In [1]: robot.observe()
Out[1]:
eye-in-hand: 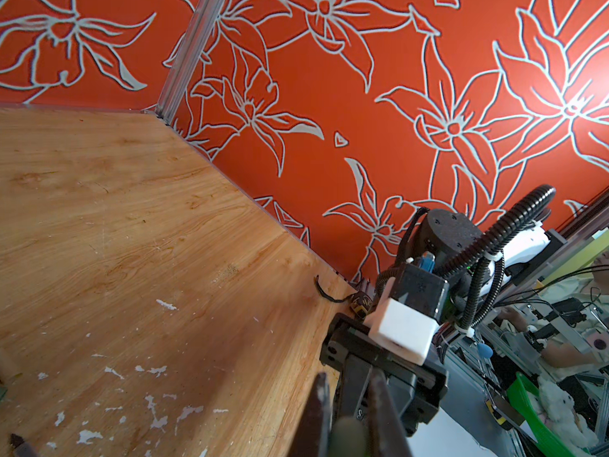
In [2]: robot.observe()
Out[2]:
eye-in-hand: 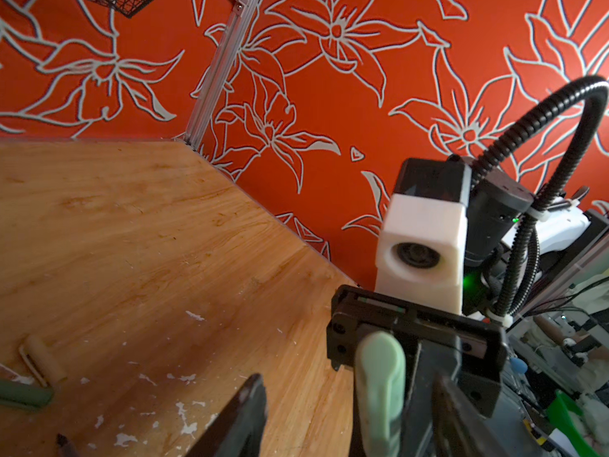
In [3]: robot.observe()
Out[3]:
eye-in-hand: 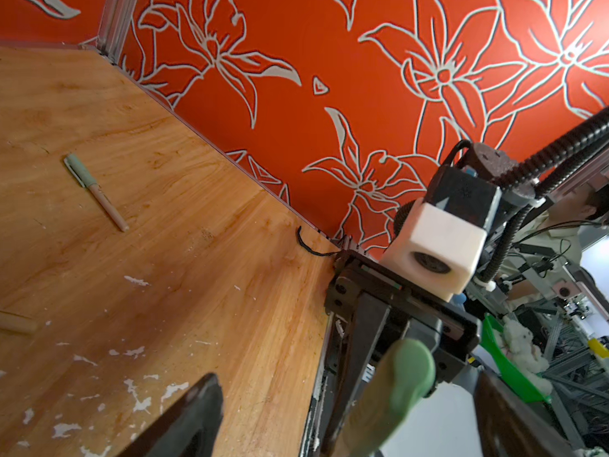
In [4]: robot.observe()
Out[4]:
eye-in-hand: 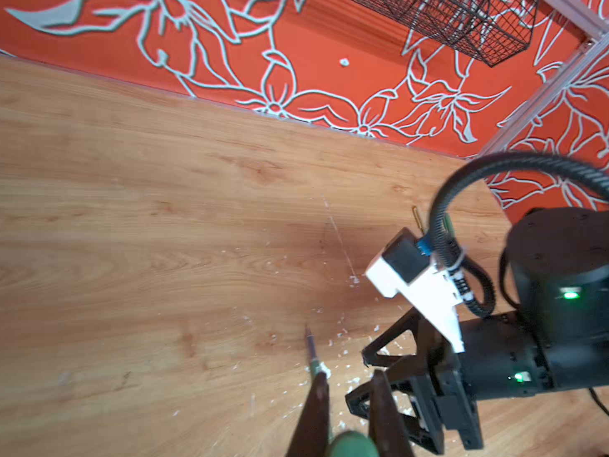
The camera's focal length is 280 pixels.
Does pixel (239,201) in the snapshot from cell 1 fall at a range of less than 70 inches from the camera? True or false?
True
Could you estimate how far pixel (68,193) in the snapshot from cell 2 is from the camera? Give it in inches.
Approximately 19.8 inches
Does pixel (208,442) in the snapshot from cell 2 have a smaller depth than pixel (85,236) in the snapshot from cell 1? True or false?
True
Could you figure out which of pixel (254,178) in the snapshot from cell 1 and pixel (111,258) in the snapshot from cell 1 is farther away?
Pixel (254,178) in the snapshot from cell 1
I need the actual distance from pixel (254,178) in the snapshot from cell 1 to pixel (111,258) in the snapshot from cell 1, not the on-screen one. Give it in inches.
Approximately 18.2 inches
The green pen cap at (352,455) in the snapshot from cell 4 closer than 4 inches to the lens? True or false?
True
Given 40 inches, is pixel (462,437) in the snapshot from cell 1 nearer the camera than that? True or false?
True
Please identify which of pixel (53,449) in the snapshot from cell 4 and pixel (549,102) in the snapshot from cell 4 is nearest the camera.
Pixel (53,449) in the snapshot from cell 4
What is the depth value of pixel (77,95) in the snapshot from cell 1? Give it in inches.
Approximately 25.0 inches
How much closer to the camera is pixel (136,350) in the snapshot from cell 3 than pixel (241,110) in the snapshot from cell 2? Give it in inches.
19.2 inches
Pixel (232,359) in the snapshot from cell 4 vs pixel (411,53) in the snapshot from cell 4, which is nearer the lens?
Pixel (232,359) in the snapshot from cell 4
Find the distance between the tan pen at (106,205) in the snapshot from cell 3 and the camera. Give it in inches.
Approximately 17.4 inches
